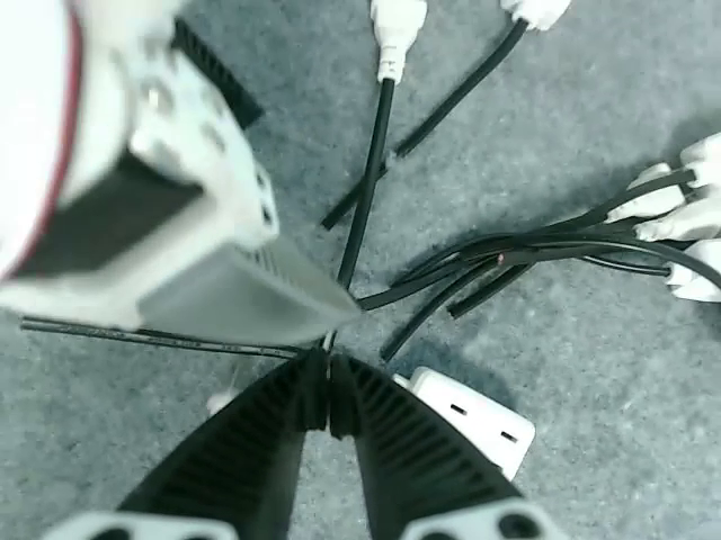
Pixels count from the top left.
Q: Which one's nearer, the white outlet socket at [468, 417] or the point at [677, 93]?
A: the white outlet socket at [468, 417]
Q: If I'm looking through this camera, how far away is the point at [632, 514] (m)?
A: 0.211 meters
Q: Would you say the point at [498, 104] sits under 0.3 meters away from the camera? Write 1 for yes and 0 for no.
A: 1
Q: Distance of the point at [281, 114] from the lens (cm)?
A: 21.5 centimeters
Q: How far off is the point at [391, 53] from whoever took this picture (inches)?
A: 8.4 inches
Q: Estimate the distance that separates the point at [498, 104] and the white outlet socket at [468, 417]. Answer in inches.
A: 5.5 inches
